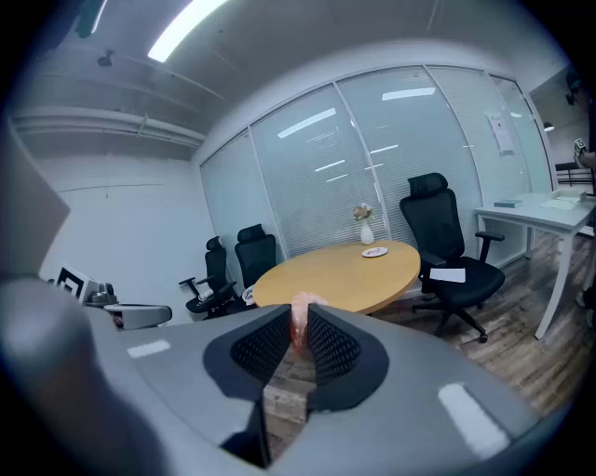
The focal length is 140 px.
- The point at (x=328, y=226) and the plate at (x=374, y=253): which is further from the camera?
- the point at (x=328, y=226)
- Need depth of the point at (x=204, y=249) from the camera.
- ~1.9 metres
- So how far away from us is the point at (x=268, y=223) in this picture?
- ~1.6 metres
- The point at (x=195, y=165) and the point at (x=177, y=297): which is further from the camera?
- the point at (x=195, y=165)
- Pick the nearer of the point at (x=320, y=186) and the point at (x=240, y=186).
- the point at (x=320, y=186)
- Next, the distance between the point at (x=268, y=223) and the plate at (x=374, y=253).
- ~1.2 metres
